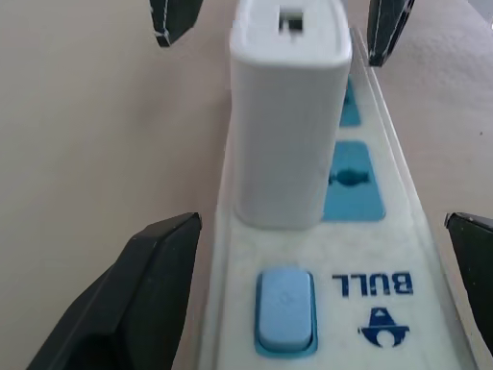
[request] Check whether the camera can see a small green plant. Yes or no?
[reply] No
[request] Can you see the light-blue rocker switch? Yes or no?
[reply] Yes
